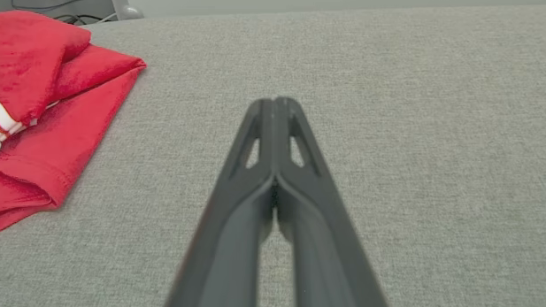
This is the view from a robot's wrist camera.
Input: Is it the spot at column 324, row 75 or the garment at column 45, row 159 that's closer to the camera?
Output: The garment at column 45, row 159.
